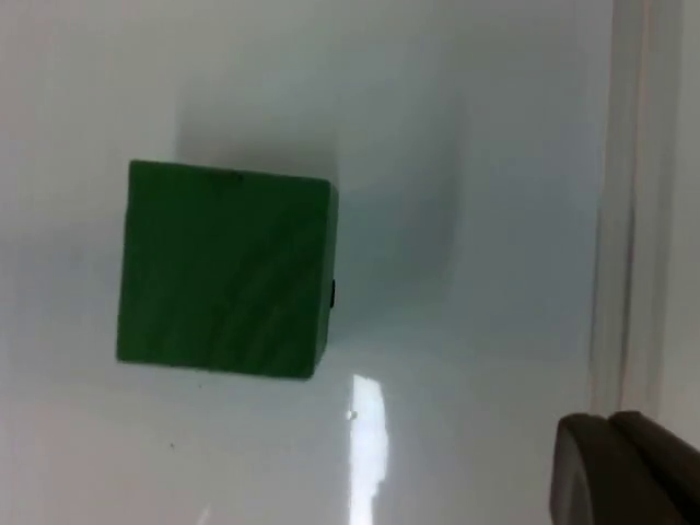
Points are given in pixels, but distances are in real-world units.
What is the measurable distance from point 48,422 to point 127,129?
0.103 meters

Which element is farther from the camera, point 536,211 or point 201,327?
point 536,211

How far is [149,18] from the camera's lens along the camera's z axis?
0.222 metres

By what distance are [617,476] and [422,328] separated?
127 millimetres

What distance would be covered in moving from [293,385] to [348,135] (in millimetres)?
85

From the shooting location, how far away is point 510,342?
218 mm

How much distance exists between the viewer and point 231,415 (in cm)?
22.5

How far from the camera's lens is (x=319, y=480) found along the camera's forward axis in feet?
0.734

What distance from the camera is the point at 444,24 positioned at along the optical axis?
0.215 m

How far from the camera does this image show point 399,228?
0.717 ft

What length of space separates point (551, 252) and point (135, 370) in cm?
14.4

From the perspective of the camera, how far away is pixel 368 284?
0.722ft

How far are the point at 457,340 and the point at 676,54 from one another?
4.53 inches

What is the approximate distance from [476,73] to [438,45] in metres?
0.015

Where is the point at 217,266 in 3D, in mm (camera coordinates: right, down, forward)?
(-34, -4, 170)

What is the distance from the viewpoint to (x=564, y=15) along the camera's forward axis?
0.213 metres

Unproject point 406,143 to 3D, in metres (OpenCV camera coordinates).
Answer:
(0.019, -0.045, 0.218)

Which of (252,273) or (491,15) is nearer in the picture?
(252,273)

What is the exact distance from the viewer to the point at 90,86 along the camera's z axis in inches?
8.81

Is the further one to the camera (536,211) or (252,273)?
(536,211)

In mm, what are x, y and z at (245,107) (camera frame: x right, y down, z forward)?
(-34, -57, 220)
